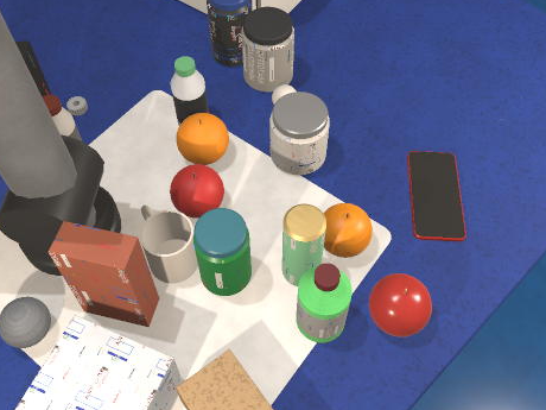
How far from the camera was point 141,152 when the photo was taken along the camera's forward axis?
0.989 metres

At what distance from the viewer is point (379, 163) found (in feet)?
3.211

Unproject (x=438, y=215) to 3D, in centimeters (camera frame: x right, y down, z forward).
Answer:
(24.0, 1.5, 92.0)

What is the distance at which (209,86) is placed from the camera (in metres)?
1.064

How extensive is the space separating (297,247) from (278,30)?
375 millimetres

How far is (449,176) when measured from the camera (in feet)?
3.135

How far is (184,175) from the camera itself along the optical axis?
882 millimetres

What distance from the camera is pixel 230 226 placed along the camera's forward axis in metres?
0.778

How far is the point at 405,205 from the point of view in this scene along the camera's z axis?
0.939 meters

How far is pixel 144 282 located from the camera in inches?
30.58

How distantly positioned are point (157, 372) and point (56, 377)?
113mm

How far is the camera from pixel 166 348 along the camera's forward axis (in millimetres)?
825

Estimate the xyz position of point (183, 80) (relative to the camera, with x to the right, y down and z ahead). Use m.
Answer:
(-0.133, -0.185, 0.921)

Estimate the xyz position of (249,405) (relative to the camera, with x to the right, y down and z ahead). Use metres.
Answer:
(-0.026, 0.225, 0.735)
